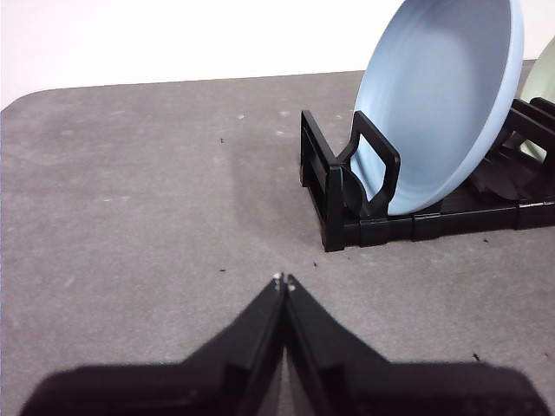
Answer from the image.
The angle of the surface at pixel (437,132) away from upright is 21 deg.
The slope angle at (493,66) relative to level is 84 deg.
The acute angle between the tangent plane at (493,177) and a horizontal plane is 13 deg.
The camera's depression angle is 34 deg.
